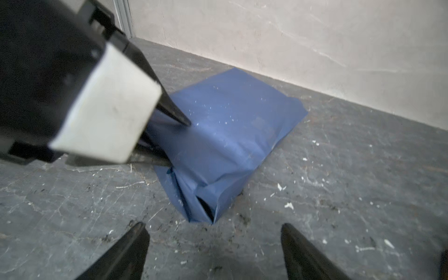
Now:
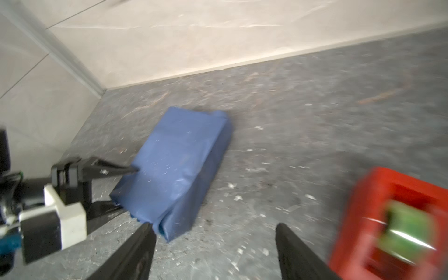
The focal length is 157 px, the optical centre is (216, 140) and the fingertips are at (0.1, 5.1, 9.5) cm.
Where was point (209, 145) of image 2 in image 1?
[288, 126]
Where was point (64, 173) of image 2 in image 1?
[104, 29]
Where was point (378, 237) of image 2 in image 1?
out of view
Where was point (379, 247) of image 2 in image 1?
out of view
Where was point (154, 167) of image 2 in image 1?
[206, 110]
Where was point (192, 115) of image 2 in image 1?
[261, 85]
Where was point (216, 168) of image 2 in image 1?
[265, 158]
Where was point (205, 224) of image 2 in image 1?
[237, 219]
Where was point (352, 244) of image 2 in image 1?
out of view
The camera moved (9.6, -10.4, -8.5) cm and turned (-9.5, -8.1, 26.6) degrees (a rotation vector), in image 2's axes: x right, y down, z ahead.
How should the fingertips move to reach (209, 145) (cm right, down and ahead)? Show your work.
Same point in image 1: (288, 126)
Lens distortion: small
Corrected for the turn = (288, 126) rotated by (9.5, 8.1, -26.6) degrees = (298, 57)
Disparity in x = 298 - 209 = 89 px
Pixels from centre = 298 - 216 = 82 px
Depth = (focal length * move right - pixels from centre * move ahead) / disparity = (157 * 9.6 - 82 * (-8.5)) / 89 = (1507.2 - (-697)) / 89 = 2204.2 / 89 = 24.8 cm
Right of the camera = (x - centre x) * depth / focal length = (209 - 216) * 24.8 / 157 = -1.1 cm
Down from the camera = (y - centre y) * depth / focal length = (145 - 140) * 24.8 / 157 = 0.8 cm
From the fingertips = (right, down, depth) - fingertips = (-1.1, 0.8, 24.8) - (0.1, 5.1, 9.5) = (-1.2, -4.3, 15.3) cm
Between the fingers? no
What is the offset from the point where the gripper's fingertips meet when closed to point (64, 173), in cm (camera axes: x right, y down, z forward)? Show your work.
Same point in image 1: (104, 29)
Lens distortion: small
Corrected for the turn = (104, 29) rotated by (9.5, 8.1, -26.6) degrees = (83, 62)
Disparity in y = 62 - 173 = -111 px
Pixels from centre = 62 - 140 = -78 px
Depth = (focal length * move down - pixels from centre * move ahead) / disparity = (157 * (-10.4) - (-78) * (-8.5)) / (-111) = (-1632.8 - 663) / (-111) = -2295.8 / (-111) = 20.7 cm
Right of the camera ~ -20.0 cm
Down from the camera ~ 4.1 cm
From the fingertips = (right, down, depth) - fingertips = (-20.0, 4.1, 20.7) - (0.1, 5.1, 9.5) = (-20.1, -1.0, 11.2) cm
Between the fingers? no
